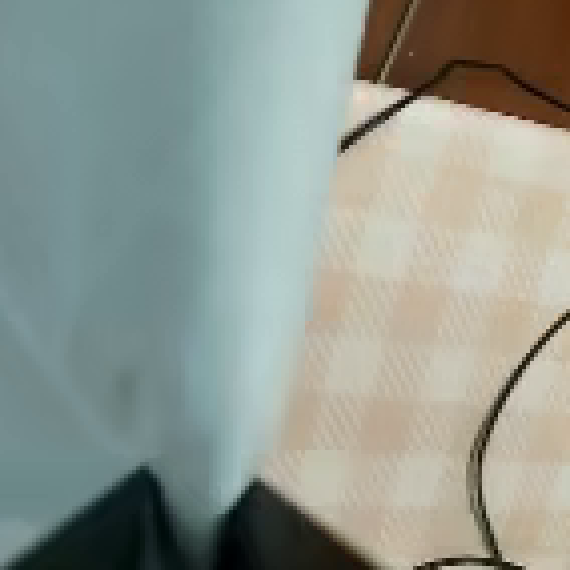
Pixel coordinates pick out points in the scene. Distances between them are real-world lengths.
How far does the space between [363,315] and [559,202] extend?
0.471 ft

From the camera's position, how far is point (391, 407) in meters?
0.513

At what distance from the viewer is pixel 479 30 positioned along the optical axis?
1343mm

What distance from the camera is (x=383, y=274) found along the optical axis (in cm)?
49.4

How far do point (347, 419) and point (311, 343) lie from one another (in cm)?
5.1

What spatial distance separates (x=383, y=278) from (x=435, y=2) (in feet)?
2.964

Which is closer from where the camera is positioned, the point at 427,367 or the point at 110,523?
the point at 110,523

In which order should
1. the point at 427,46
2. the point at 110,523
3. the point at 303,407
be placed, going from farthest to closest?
the point at 427,46
the point at 303,407
the point at 110,523

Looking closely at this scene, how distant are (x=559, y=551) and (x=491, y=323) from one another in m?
0.172

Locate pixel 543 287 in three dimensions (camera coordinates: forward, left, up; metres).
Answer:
(0.557, -0.149, -0.001)

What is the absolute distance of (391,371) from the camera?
509 millimetres

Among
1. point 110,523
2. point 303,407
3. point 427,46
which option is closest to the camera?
point 110,523

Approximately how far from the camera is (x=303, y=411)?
0.483 m

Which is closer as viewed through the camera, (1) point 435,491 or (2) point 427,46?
(1) point 435,491

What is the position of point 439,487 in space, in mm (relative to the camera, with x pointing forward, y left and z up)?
(543, -89, -117)

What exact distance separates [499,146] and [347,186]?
100 mm

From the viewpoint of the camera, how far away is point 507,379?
55.6 centimetres

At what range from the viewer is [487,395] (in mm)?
550

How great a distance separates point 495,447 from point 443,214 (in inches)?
5.90

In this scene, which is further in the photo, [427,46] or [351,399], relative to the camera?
[427,46]

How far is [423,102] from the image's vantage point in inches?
19.29

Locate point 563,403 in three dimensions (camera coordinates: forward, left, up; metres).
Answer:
(0.585, -0.169, -0.073)

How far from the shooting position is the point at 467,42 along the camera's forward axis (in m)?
1.335
